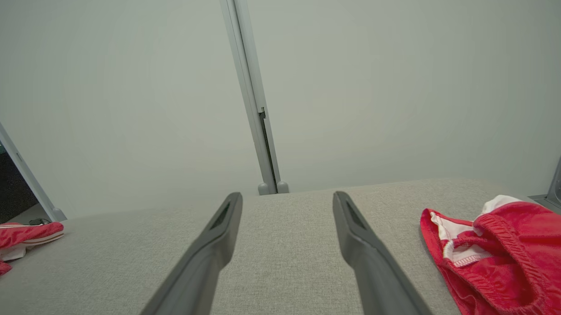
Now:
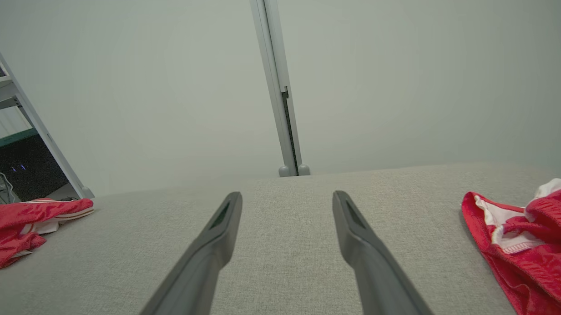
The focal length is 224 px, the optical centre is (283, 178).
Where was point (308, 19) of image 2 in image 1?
[282, 46]
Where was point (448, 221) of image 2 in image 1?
[409, 236]
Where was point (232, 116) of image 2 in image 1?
[211, 135]
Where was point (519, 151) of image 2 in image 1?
[481, 165]
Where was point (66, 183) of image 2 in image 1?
[35, 203]
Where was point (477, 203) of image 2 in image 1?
[432, 219]
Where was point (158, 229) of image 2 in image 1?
[130, 253]
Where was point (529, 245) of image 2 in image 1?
[477, 257]
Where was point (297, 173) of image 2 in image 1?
[276, 190]
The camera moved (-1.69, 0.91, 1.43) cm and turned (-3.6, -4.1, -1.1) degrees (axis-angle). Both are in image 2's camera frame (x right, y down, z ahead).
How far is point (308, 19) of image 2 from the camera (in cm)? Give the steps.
In image 1: (282, 46)
Lens distortion: small
Corrected for the turn = (282, 46) rotated by (3.6, 4.1, 1.1) degrees = (301, 26)
Shift in x = 301 − 308 = -7 px, too small to triangulate
Depth ≈ 57.5 cm
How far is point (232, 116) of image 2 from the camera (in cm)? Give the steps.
In image 1: (211, 135)
Lens distortion: small
Corrected for the turn = (211, 135) rotated by (3.6, 4.1, 1.1) degrees = (228, 120)
Shift in x = 228 − 232 = -4 px, too small to triangulate
Depth ≈ 73.5 cm
